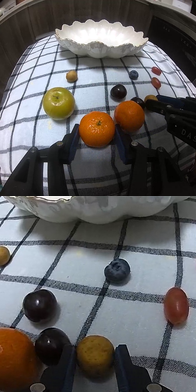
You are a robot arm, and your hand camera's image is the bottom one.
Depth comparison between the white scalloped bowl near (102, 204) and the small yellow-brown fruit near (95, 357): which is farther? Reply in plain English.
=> Between the white scalloped bowl near (102, 204) and the small yellow-brown fruit near (95, 357), the greater distance from the camera belongs to the white scalloped bowl.
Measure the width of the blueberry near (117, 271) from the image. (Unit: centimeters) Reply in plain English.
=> Side to side, the width of the blueberry near (117, 271) is about 2.3 cm.
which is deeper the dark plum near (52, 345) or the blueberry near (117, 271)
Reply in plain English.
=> Seen from the camera, of the dark plum near (52, 345) and the blueberry near (117, 271) the further one is the blueberry.
